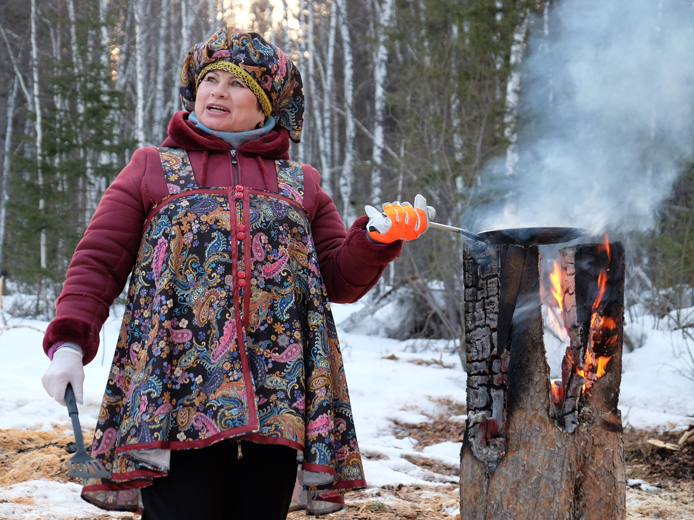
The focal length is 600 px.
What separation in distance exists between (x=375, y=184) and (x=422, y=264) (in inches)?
195

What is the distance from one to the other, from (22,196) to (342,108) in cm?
968

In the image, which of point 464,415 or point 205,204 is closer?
point 205,204

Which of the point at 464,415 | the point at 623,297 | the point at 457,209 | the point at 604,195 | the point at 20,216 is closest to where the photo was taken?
the point at 623,297

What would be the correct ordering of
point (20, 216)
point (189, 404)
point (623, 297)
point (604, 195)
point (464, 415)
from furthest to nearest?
1. point (20, 216)
2. point (464, 415)
3. point (604, 195)
4. point (623, 297)
5. point (189, 404)

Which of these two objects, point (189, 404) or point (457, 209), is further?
point (457, 209)

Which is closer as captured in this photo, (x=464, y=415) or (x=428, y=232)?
(x=464, y=415)

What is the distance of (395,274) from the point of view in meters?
13.6

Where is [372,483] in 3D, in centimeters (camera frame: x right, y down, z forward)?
(15, 135, 365)

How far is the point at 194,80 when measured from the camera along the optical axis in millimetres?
2115

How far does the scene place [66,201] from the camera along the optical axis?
392 inches

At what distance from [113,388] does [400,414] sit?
3967mm

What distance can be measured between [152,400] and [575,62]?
5.50 meters

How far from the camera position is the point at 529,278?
6.62 ft

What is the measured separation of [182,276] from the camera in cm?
168

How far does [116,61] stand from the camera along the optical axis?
19.5 m

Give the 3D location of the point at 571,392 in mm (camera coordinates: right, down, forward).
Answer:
(743, 438, 2005)

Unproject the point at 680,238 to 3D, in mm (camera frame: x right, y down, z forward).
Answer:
(3946, -257, 7177)

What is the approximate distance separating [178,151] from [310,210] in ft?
1.49

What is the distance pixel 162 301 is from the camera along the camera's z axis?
163 cm

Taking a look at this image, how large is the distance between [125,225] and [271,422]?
0.70 metres

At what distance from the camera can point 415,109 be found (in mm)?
7975

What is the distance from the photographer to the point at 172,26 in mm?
19517
